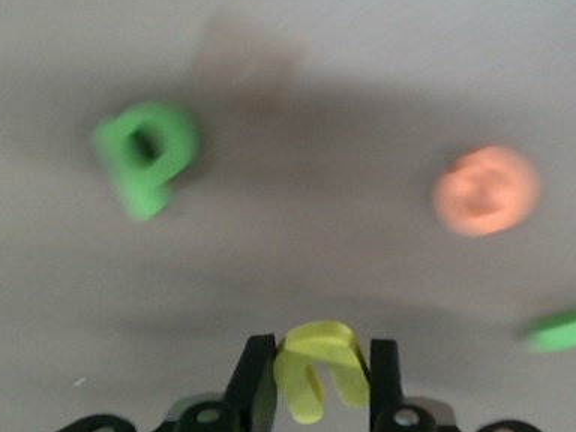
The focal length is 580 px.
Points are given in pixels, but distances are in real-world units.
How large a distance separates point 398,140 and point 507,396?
9.8 centimetres

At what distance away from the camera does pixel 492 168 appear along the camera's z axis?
16.7cm

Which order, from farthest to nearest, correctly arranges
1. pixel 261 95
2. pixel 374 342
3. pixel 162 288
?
pixel 162 288
pixel 261 95
pixel 374 342

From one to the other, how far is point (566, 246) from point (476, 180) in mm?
41

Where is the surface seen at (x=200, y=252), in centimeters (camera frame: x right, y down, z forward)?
(-2.8, 1.2, 19.5)

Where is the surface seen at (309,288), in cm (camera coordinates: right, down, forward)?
(0.8, 2.4, 19.5)

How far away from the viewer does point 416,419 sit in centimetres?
11.8

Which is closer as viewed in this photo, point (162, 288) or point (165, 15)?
point (165, 15)

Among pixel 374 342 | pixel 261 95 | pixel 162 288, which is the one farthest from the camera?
pixel 162 288

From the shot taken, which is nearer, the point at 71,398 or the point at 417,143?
the point at 417,143

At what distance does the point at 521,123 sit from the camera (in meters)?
0.170

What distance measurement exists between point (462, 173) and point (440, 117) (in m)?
0.018

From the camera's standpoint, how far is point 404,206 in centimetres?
18.2

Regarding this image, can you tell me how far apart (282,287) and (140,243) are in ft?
0.158

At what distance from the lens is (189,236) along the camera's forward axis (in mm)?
194

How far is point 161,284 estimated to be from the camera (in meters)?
0.200

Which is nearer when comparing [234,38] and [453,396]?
[234,38]

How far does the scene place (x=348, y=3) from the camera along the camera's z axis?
165 mm

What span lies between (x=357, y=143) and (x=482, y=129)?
0.127ft

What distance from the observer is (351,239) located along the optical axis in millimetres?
188

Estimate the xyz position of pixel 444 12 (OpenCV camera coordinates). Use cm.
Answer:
(4.6, -6.0, 16.2)

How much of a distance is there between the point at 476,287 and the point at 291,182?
0.070 meters

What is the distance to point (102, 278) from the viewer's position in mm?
202
